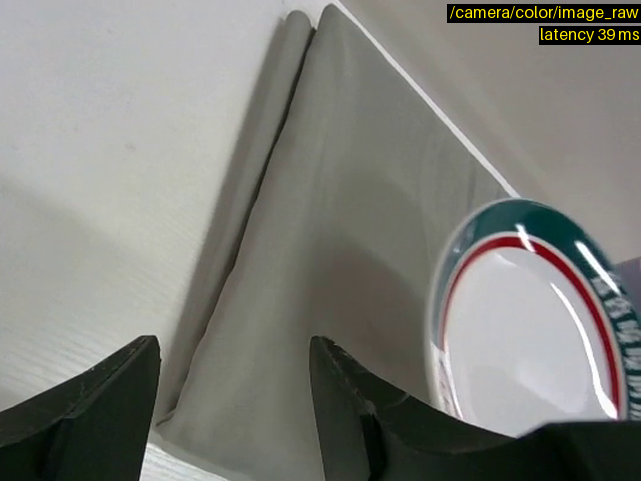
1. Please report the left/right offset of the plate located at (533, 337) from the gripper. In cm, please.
Right: 18.0 centimeters
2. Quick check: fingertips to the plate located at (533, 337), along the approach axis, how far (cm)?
About 8.3 centimeters
